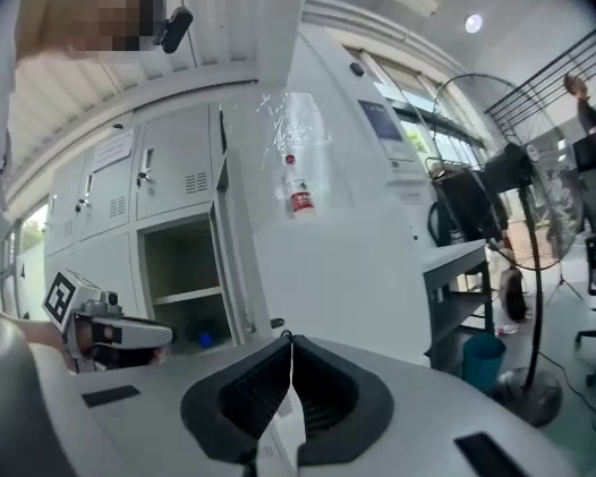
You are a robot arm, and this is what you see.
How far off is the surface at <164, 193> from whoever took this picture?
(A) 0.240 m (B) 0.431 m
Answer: B
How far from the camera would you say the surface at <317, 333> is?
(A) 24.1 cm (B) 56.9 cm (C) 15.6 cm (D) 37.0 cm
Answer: D
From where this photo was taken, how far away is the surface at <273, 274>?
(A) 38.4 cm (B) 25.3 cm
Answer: A
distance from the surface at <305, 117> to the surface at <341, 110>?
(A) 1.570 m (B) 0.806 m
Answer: B
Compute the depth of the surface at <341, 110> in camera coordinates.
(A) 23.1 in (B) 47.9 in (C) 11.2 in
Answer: B
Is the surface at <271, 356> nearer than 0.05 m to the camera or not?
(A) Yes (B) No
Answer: B
